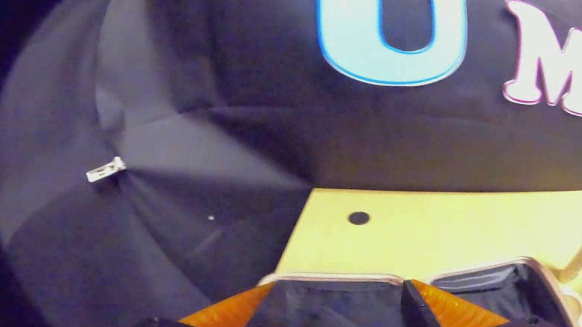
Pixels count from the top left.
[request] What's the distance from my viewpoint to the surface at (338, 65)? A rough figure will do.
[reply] 42 cm
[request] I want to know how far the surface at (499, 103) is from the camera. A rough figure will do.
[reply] 35 cm
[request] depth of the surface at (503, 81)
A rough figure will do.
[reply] 32 cm
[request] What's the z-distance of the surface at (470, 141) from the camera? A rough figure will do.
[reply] 42 cm
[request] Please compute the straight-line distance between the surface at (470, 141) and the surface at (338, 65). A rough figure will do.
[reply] 34 cm
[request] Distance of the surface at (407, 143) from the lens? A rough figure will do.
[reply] 47 cm
